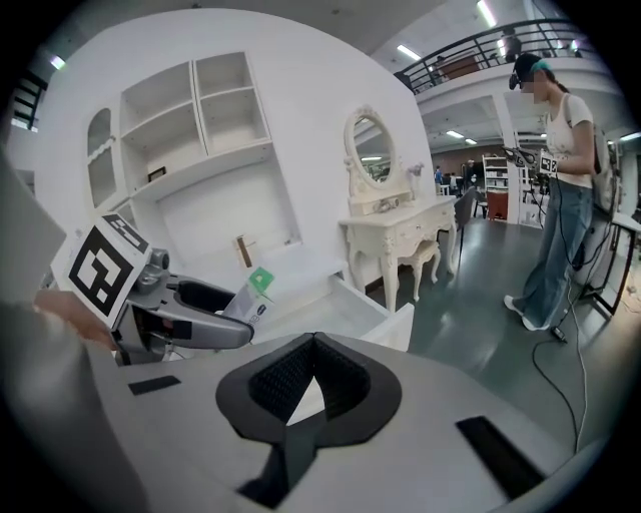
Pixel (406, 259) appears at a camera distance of 1058 millimetres.
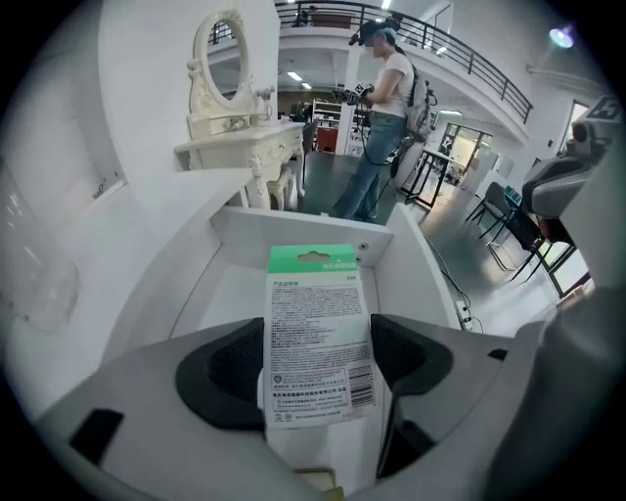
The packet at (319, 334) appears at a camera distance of 93 millimetres.
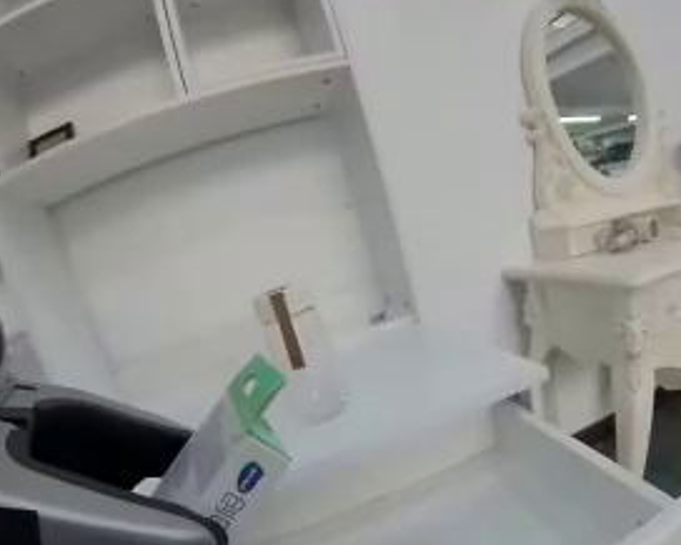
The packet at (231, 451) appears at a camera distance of 128 millimetres.
